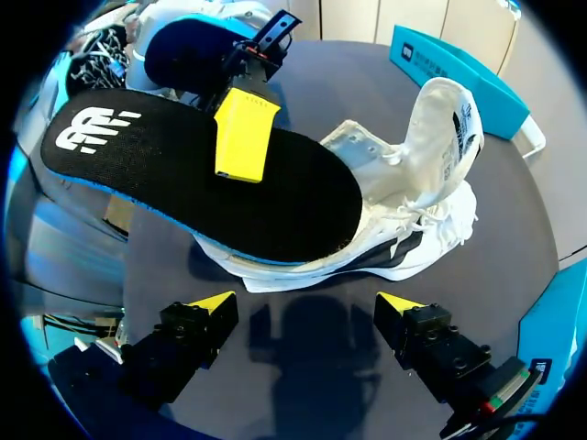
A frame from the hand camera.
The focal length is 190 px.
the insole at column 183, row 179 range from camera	7 centimeters
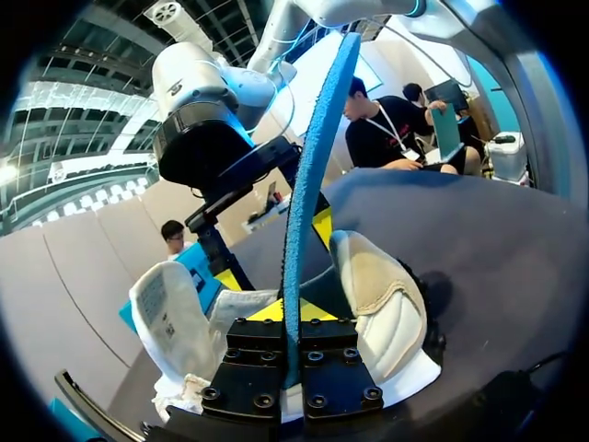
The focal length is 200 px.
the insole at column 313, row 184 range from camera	7 centimeters
